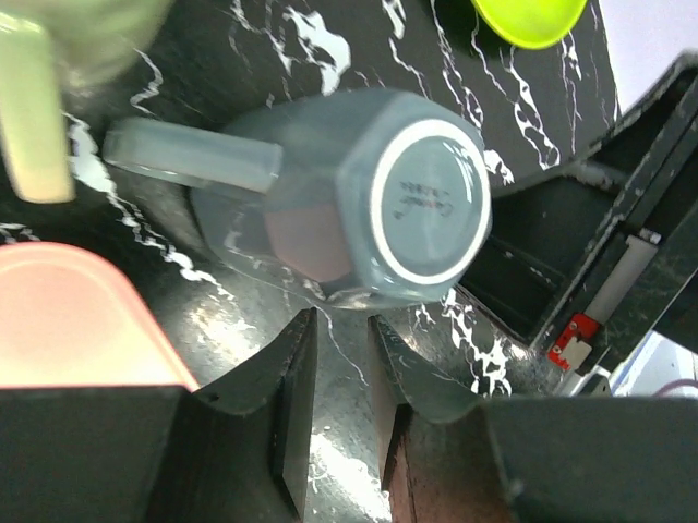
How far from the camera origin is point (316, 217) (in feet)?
0.377

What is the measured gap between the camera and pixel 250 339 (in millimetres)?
218

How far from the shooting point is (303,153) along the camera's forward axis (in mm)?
118

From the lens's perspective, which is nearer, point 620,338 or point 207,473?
point 207,473

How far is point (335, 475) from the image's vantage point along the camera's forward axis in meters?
0.263

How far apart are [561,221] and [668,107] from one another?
0.044 metres

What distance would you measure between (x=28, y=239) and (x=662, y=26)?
1.709 feet

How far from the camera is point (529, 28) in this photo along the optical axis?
0.920ft

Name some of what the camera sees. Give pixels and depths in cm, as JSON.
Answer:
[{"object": "pale green mug", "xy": [65, 38], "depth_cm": 10.5}]

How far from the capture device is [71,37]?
0.106 m

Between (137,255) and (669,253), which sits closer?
(669,253)

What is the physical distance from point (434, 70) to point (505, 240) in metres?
0.147

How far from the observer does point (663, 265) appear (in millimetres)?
117

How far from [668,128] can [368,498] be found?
26.5 centimetres

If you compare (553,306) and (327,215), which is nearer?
(327,215)

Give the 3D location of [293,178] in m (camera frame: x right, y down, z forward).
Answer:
(-0.016, -0.024, 0.118)

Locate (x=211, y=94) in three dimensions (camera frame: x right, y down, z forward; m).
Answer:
(-0.063, -0.077, 0.190)

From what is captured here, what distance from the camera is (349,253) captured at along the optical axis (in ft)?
0.368
